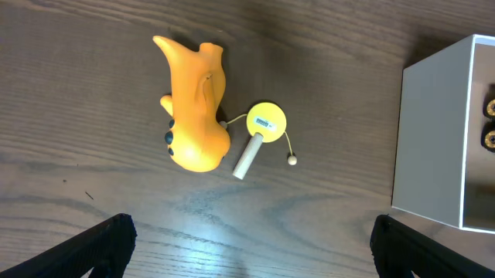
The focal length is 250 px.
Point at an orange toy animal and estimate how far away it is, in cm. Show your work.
Location: (196, 137)
Opposite edges: (188, 48), (200, 171)
Apparent size = sqrt((200 - 188)^2 + (171 - 48)^2) = 124 px
Actual size: about 13.1 cm
Depth = focal length * actual size / apparent size = 250 * 13.1 / 124 = 26.4 cm
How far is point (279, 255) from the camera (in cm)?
31.3
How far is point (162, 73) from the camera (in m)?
0.32
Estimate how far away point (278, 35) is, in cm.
33.1
